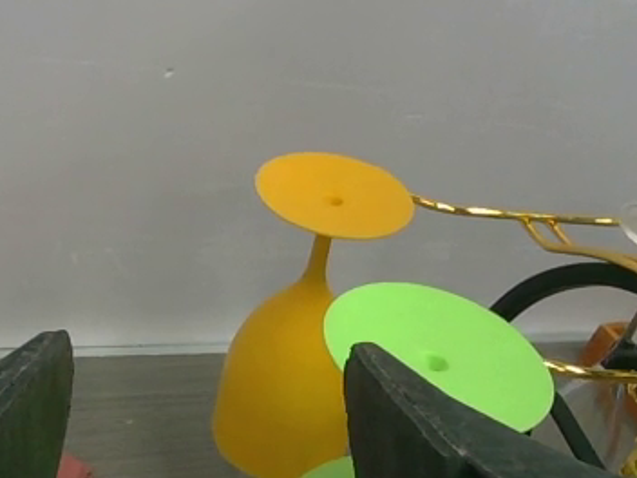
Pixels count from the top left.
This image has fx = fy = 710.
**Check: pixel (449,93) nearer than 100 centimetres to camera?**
Yes.

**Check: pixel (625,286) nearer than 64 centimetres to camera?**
Yes.

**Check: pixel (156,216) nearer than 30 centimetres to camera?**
No.

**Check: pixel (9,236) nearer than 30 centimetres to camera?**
No.

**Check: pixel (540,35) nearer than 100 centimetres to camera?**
Yes.

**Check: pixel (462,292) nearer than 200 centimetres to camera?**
Yes.

